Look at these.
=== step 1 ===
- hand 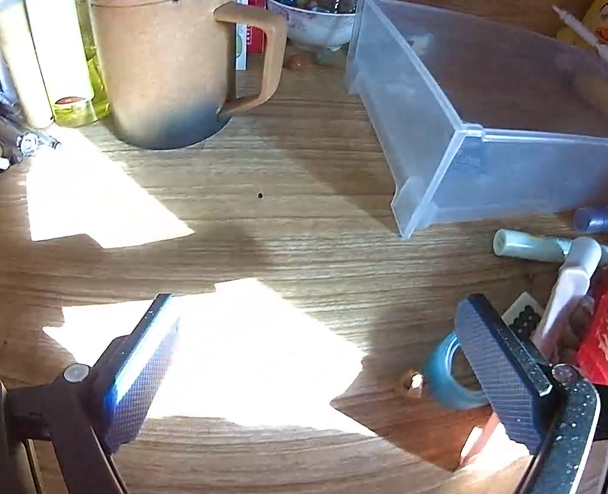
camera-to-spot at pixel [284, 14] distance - 25.2cm
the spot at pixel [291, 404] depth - 14.5cm
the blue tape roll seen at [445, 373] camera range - 14.0cm
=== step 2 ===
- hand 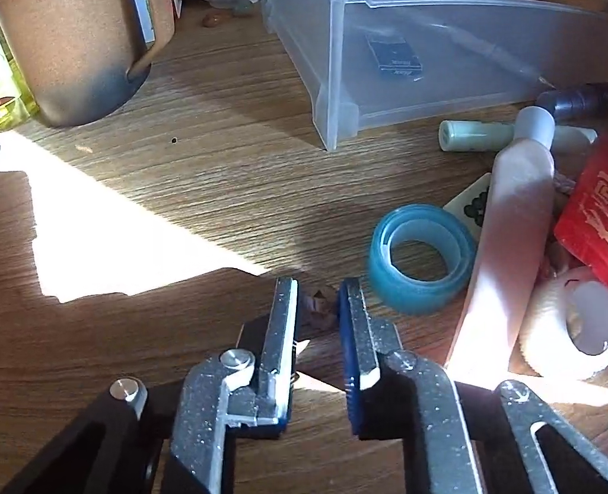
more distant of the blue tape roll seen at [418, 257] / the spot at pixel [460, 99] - The spot at pixel [460, 99]
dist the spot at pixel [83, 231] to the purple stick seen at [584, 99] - 30.0cm
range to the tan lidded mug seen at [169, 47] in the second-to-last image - 15.1cm
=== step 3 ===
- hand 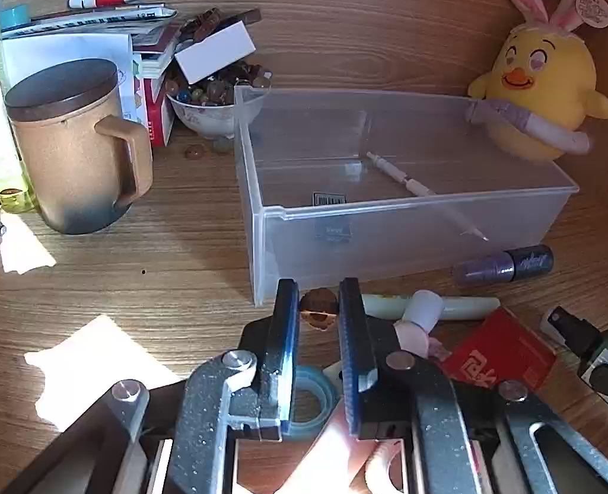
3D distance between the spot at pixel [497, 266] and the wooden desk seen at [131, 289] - 25.8cm
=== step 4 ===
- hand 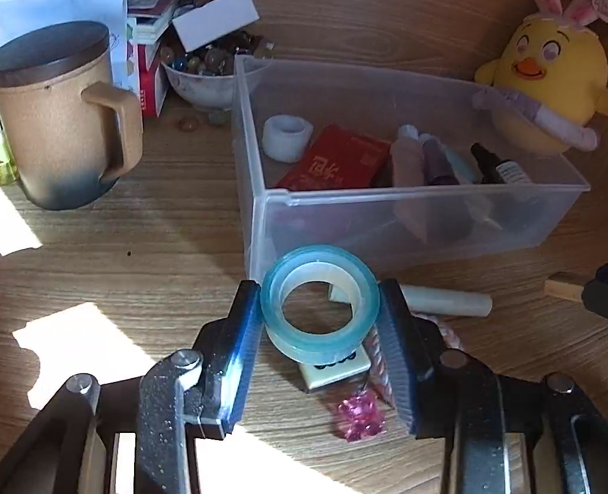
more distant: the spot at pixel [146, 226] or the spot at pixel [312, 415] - The spot at pixel [146, 226]
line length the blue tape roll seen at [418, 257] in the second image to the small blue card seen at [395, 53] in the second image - 8.7cm
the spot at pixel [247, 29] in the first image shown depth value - 24.5cm
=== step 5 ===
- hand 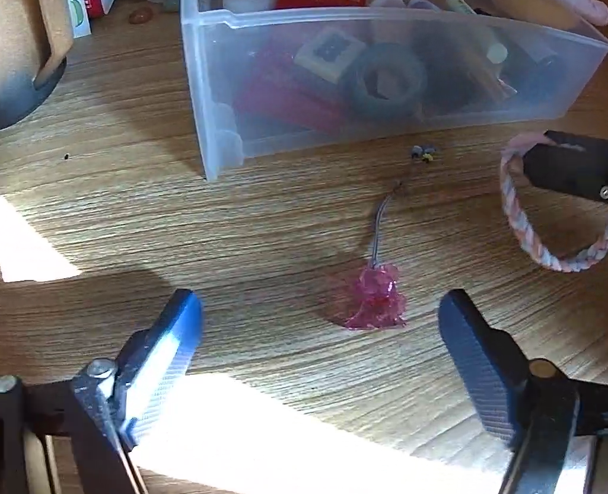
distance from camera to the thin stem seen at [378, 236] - 15.0cm
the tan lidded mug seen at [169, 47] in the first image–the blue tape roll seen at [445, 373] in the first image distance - 19.8cm
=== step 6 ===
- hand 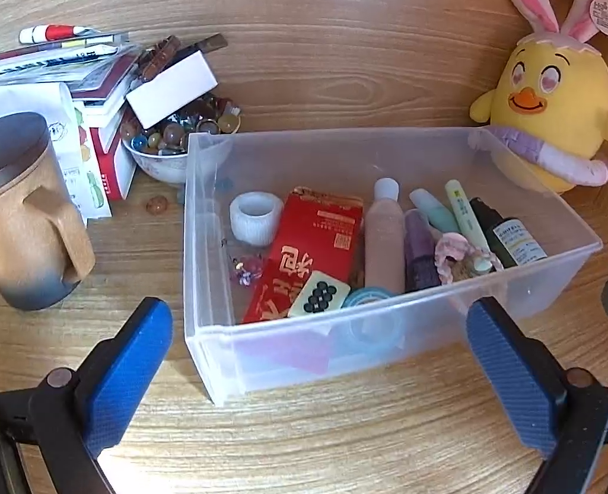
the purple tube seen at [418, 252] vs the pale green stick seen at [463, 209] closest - The purple tube
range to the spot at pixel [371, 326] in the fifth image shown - 12.9cm
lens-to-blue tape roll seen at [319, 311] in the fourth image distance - 21.1cm
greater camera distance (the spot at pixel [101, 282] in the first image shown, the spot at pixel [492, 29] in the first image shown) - The spot at pixel [492, 29] in the first image shown
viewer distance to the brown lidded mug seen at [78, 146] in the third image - 19.7cm
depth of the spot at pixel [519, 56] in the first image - 26.1cm
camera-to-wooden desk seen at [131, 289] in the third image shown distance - 22.4cm
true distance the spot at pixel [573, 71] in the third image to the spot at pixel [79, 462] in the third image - 47.2cm
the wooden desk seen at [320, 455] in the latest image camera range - 17.0cm
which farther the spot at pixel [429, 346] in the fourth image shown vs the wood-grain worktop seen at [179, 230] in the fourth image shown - The wood-grain worktop seen at [179, 230] in the fourth image shown
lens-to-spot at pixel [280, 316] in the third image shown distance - 9.7cm
